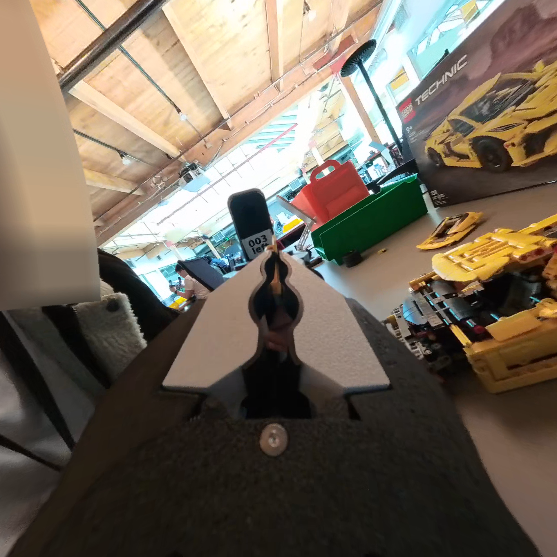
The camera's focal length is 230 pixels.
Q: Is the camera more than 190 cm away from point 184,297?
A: yes
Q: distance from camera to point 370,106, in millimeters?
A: 4975 mm
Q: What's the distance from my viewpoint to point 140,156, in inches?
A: 172.0 in
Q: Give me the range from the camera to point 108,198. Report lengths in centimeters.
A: 474.0 cm
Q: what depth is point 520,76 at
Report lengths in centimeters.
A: 33.6 cm
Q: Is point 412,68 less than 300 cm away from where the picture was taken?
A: no
